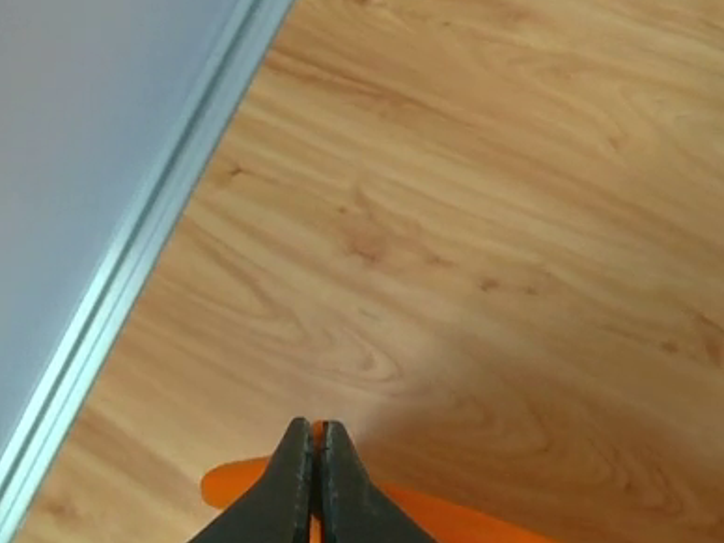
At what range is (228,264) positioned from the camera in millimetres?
420

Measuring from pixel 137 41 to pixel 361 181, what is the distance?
14.7cm

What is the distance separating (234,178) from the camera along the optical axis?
1.404ft

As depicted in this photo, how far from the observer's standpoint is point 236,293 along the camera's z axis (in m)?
0.416

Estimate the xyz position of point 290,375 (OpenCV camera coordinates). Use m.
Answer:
(-0.040, 0.059, 0.403)

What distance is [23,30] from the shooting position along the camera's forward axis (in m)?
0.337

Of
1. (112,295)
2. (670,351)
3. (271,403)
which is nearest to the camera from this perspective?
(670,351)

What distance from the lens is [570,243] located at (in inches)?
15.43

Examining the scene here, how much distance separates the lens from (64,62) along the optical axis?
1.213ft

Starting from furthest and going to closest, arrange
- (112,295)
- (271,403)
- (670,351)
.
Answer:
(112,295) → (271,403) → (670,351)

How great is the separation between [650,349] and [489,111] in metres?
0.153

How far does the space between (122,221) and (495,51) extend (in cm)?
24.4

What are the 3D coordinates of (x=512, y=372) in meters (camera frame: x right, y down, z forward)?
(0.079, 0.053, 0.385)

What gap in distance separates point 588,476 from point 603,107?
0.194m

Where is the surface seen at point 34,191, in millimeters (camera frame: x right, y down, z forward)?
(-176, -43, 388)

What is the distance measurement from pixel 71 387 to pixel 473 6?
1.059 feet

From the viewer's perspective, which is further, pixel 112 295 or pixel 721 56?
pixel 112 295

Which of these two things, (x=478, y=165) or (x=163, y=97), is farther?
(x=163, y=97)

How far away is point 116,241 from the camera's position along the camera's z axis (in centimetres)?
45.3

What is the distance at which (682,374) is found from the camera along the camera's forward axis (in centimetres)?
37.2

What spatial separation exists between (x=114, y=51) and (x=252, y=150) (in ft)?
0.298

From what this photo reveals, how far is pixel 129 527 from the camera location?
0.402 m
